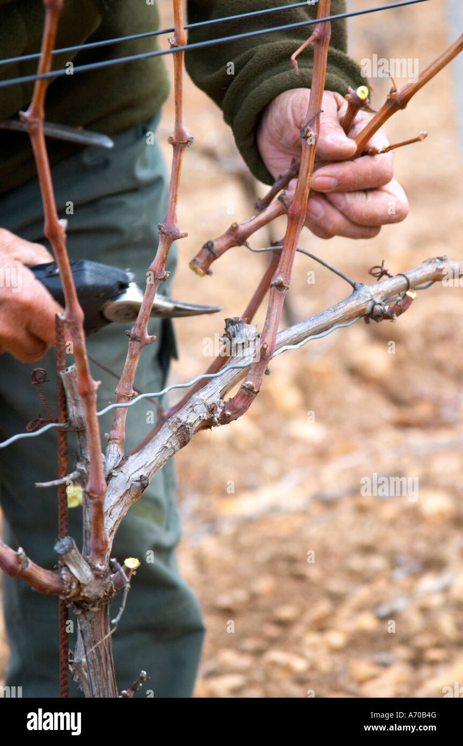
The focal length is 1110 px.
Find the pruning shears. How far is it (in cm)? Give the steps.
Pixel: (111, 294)
Edge pixels: (29, 268), (215, 313)
Size in pixels = √((215 - 29)² + (313 - 268)²) = 191 px
True size ≈ 13.5 cm
Distance = focal length · true size / size in pixels = 1110 · 13.5 / 191 = 78.5 cm
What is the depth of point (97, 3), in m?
0.884
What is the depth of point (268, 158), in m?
0.903
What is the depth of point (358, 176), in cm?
82.5
